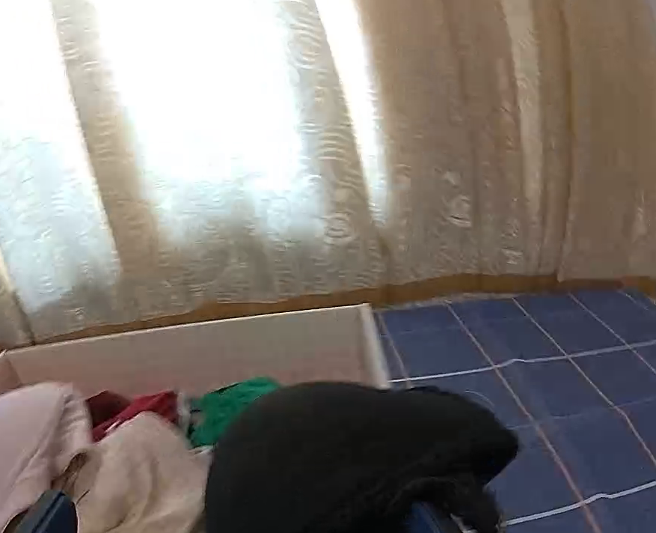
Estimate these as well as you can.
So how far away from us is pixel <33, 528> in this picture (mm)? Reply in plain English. From the viewpoint of this photo, pixel <33, 528> is 68 millimeters away.
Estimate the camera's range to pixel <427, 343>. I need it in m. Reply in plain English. Pixel <427, 343> has a depth from the camera of 0.474 meters.
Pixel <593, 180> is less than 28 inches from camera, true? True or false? True
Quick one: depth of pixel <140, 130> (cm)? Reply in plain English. Pixel <140, 130> is at a depth of 45.6 centimeters.
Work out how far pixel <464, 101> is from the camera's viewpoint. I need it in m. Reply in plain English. In this image, the depth of pixel <464, 101> is roughly 0.454 meters.
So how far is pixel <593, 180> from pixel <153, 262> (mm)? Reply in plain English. Going straight from pixel <593, 180> to pixel <153, 262> covers 541 millimeters.
